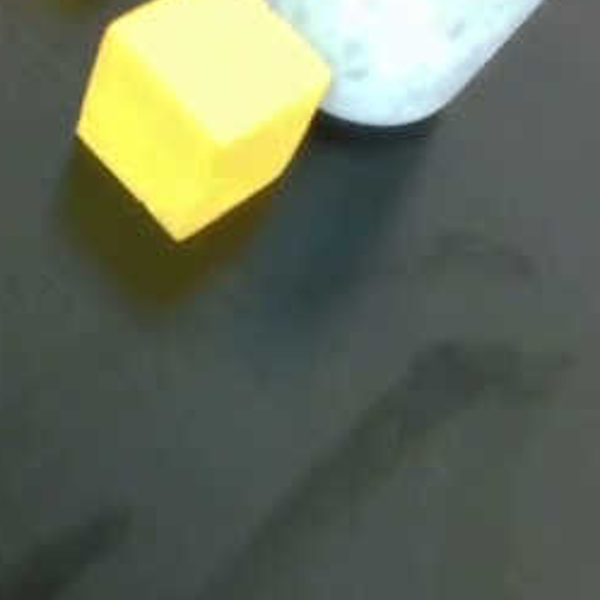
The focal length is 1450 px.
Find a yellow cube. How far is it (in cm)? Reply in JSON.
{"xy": [203, 95], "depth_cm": 30.5}
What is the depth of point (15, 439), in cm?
30.0
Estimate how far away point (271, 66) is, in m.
0.314
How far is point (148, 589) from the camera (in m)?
0.295
